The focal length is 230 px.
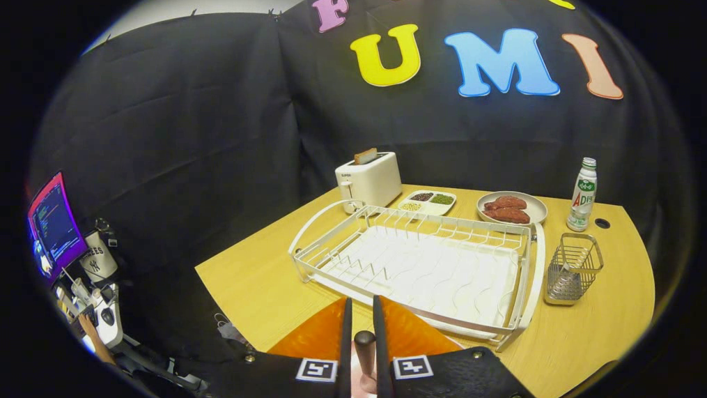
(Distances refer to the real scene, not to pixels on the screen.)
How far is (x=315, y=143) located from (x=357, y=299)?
98.6cm

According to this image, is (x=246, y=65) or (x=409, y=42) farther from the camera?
(x=246, y=65)

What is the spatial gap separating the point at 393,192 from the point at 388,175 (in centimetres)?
7.4

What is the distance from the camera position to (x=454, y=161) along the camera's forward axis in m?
0.758

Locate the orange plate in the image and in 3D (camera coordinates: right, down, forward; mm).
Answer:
(320, 335), at (-17, 75, 90)

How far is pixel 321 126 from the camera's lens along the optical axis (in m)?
1.074

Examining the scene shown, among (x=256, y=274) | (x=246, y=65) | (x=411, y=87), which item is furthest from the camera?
(x=246, y=65)

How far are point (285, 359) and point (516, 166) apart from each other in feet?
2.676

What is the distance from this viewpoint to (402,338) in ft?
0.278

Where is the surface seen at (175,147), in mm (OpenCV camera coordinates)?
(-746, -258, 720)

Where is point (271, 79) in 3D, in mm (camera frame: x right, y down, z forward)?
(-429, -711, 978)

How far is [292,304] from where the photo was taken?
356 mm

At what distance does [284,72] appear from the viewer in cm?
101.7

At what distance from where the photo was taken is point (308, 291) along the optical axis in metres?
0.390

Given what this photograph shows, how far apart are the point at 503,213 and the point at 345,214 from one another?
1.561ft

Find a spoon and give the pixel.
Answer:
(364,360)

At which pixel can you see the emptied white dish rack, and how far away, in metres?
(425, 270), 0.382 metres

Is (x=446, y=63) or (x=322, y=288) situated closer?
(x=322, y=288)

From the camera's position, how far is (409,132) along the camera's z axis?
0.827 meters

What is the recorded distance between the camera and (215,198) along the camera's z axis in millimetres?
897
